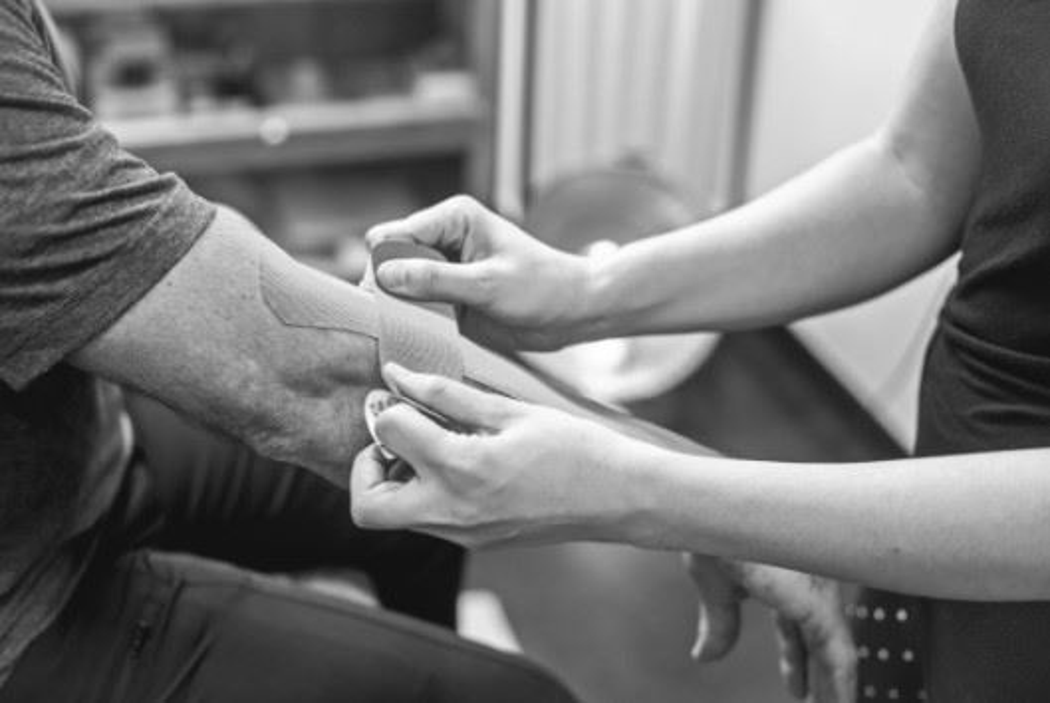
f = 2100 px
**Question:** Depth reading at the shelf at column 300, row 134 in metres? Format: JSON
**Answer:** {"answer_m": 2.9}

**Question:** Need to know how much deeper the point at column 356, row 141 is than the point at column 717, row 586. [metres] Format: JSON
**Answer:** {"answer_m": 1.4}

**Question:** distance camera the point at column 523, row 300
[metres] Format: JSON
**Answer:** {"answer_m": 1.6}

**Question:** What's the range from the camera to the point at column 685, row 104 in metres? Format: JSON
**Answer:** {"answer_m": 3.0}

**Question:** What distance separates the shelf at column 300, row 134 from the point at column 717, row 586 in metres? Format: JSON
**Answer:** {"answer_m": 1.5}

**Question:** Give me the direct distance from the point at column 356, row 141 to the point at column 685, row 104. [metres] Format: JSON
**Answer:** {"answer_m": 0.5}

